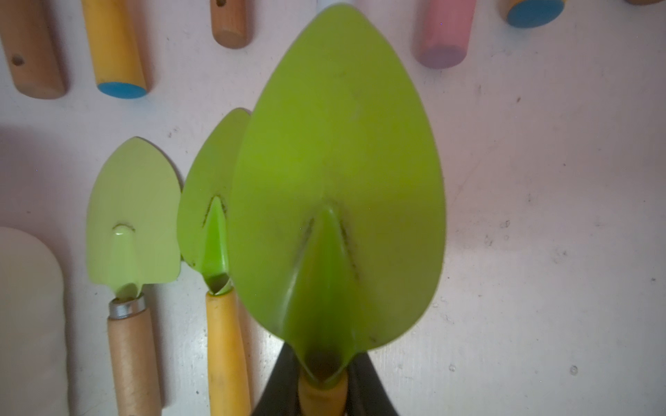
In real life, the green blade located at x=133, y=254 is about 103 millimetres long.
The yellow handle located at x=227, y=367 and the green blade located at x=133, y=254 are 93 millimetres apart.
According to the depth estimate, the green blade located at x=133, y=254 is 155 millimetres from the camera.
